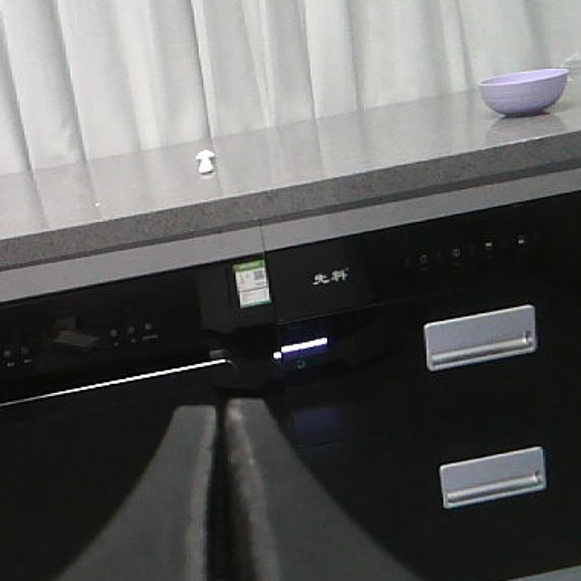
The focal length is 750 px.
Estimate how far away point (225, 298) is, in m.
1.045
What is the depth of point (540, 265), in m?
1.070
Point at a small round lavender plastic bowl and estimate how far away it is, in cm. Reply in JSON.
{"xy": [516, 95], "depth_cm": 121.3}
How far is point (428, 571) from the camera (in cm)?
120.1
